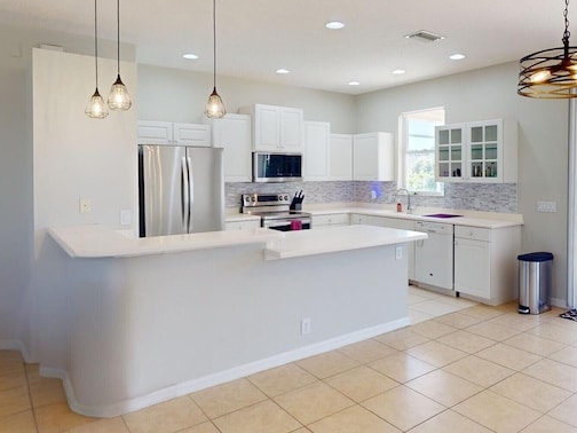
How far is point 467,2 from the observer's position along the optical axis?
11.4ft

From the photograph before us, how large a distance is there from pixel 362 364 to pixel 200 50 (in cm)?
348

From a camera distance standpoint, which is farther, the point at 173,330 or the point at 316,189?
the point at 316,189

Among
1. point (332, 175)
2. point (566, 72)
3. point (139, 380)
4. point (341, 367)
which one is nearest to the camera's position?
point (566, 72)

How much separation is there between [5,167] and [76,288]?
5.33 feet

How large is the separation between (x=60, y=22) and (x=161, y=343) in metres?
2.85

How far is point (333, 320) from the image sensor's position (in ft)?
12.7

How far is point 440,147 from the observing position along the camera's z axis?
588 cm

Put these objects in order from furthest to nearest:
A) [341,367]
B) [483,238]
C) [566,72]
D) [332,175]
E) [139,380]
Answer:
[332,175] > [483,238] > [341,367] > [139,380] > [566,72]

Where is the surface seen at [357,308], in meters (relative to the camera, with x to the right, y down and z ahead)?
(0.61, 0.80, 4.02)

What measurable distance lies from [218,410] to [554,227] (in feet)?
13.5

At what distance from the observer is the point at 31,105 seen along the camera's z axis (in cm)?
370

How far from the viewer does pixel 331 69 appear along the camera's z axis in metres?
5.68

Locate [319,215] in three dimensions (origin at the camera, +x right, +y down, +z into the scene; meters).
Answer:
(0.45, -0.01, 6.57)

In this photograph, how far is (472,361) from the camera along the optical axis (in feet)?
11.8

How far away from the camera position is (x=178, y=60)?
5.26 m

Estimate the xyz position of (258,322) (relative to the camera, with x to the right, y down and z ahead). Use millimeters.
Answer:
(-221, 781, 3433)

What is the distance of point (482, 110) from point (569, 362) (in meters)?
3.25

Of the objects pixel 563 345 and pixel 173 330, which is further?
pixel 563 345

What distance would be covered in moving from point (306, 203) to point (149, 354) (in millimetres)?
4319

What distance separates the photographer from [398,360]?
361cm

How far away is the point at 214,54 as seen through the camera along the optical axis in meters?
4.96
